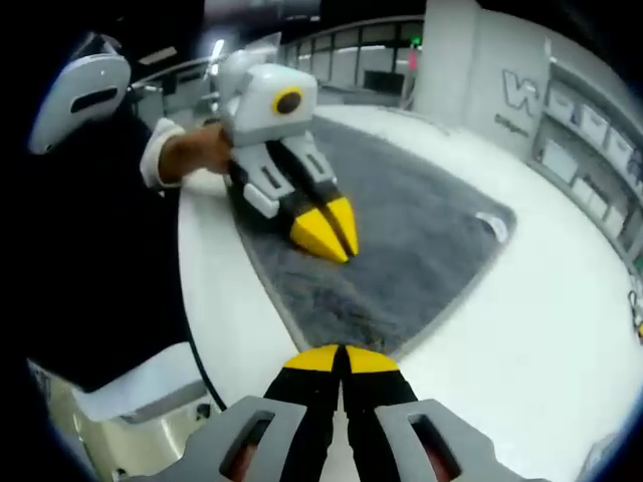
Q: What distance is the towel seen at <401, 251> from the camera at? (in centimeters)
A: About 18 centimeters.
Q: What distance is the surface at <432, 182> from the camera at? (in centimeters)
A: About 29 centimeters.
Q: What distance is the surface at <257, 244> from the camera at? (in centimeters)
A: About 18 centimeters.
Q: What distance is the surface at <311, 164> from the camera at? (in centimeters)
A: About 19 centimeters.
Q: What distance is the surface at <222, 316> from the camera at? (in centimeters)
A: About 13 centimeters.
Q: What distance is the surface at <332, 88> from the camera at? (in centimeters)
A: About 212 centimeters.
